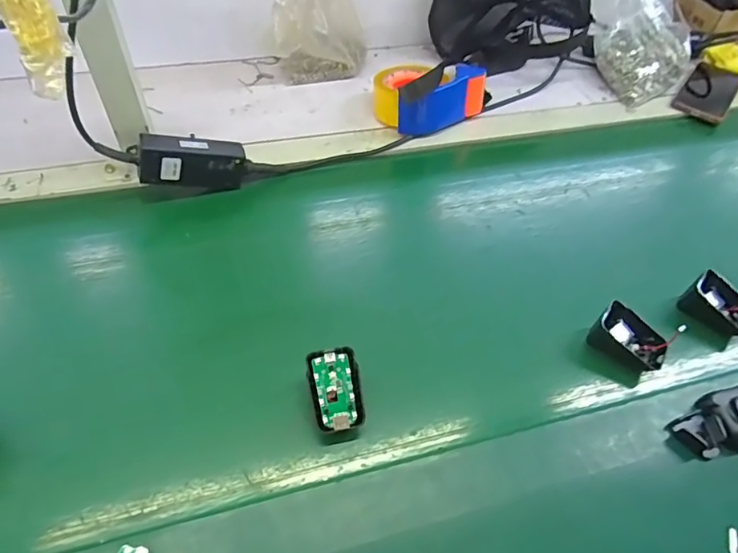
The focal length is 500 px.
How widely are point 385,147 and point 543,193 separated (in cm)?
21.9

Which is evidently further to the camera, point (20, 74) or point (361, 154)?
point (20, 74)

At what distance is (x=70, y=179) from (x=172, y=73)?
0.28m

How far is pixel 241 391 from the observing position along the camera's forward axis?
28.32 inches

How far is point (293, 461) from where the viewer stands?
41.5 cm

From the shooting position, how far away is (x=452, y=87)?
0.68 meters

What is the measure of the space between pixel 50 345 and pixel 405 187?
53.7cm

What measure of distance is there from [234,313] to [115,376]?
169 mm

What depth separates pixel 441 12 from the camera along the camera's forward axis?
804 millimetres

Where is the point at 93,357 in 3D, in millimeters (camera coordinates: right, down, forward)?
(-333, 98, 604)

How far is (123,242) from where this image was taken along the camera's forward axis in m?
0.62

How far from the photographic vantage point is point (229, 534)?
0.37 metres

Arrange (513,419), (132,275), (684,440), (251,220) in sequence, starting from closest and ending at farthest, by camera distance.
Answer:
(684,440) → (132,275) → (251,220) → (513,419)

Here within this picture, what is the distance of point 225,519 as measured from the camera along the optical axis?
37.7 centimetres

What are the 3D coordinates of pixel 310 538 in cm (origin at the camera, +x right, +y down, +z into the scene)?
(-4.4, 19.4, 36.9)

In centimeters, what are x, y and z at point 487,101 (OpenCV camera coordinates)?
(17.5, -25.9, 73.8)

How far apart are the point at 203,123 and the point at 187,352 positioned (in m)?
0.32

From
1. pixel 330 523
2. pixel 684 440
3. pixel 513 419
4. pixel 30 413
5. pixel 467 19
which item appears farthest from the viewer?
pixel 513 419

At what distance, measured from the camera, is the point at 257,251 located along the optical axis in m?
0.74

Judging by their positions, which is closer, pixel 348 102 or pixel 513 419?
pixel 348 102

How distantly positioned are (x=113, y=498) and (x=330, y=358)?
1.216 ft

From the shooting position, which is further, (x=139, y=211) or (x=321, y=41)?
(x=321, y=41)

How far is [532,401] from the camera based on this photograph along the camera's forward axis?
2.926ft
